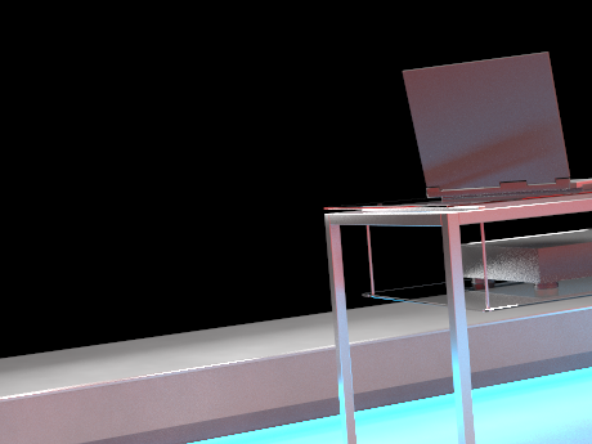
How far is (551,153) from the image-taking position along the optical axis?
2.31m

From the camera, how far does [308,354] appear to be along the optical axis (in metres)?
3.38

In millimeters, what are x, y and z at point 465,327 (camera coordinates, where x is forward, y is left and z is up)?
(2166, -324, -202)

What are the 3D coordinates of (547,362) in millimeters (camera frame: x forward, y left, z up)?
(3970, -888, -496)

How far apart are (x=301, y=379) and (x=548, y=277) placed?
1.13m

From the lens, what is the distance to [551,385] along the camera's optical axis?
3.78m

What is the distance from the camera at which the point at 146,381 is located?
3182 mm

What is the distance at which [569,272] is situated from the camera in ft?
8.05

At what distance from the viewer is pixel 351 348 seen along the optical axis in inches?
135

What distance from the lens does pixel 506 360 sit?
3.66 meters

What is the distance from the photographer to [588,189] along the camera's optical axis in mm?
2388

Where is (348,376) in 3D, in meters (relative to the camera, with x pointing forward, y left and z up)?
(2.65, -0.12, -0.36)

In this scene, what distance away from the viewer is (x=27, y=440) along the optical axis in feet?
10.0

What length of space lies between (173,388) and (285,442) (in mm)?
376

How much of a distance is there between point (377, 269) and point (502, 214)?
2.18m

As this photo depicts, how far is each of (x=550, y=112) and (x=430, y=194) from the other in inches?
13.8

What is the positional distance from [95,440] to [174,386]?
1.02ft
